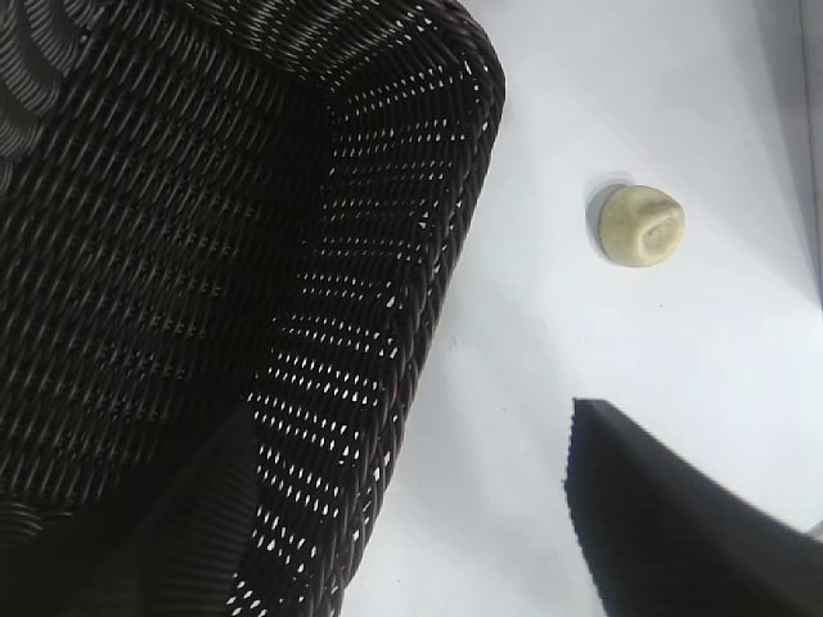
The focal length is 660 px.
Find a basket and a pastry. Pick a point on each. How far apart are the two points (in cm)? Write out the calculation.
Basket: pixel (192, 256), depth ≈ 30.5 cm
Pastry: pixel (641, 225), depth ≈ 42.0 cm
Gap across the image ≈ 24.5 cm
Depth gap = 42.0 - 30.5 = 11.5 cm
Total distance = √(gap across the image² + depth gap²) = √(24.5² + 11.5²) = 27.1 cm
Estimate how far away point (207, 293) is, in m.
0.309
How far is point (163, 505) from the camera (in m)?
0.082
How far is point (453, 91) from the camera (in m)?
0.279
